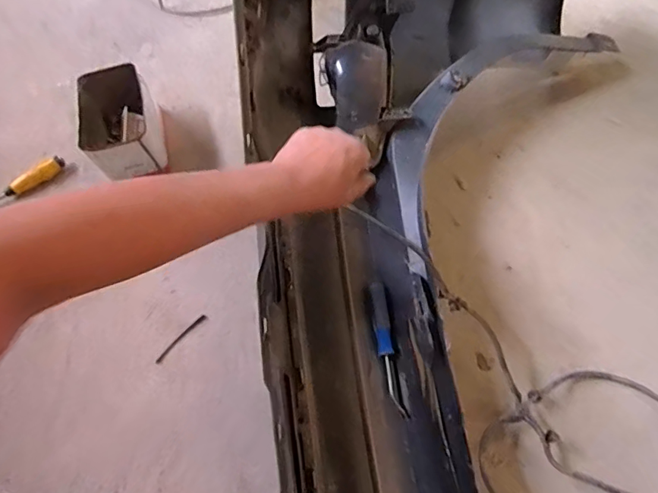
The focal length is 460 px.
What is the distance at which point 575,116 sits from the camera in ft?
2.603

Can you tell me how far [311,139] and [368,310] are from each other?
0.944ft

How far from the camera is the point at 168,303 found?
2.347 ft

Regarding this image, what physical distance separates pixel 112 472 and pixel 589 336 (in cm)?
68.4

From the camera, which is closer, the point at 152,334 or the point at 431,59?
the point at 152,334

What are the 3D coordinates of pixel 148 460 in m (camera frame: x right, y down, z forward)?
(-0.242, 0.288, 0.620)

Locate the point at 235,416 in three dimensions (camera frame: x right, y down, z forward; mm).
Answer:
(-130, 236, 637)

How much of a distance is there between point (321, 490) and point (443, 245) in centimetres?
38.8

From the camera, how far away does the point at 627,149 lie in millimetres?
764

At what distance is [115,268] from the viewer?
323 mm

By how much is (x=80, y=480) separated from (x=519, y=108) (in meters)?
0.887

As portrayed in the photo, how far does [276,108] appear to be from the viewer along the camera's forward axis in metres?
0.689

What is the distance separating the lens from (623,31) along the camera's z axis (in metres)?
0.865

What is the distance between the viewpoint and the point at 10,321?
0.901ft

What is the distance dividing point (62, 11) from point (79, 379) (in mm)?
860

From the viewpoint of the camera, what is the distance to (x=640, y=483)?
21.42 inches

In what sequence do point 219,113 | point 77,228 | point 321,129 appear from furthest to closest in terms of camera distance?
1. point 219,113
2. point 321,129
3. point 77,228

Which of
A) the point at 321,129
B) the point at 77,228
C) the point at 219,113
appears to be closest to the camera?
the point at 77,228

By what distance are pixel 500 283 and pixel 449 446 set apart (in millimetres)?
268

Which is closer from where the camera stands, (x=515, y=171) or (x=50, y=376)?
(x=50, y=376)

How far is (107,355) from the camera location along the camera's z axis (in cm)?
68.4

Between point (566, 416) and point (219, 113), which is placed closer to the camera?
point (566, 416)

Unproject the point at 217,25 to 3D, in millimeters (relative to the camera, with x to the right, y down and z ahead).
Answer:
(-237, -472, 980)
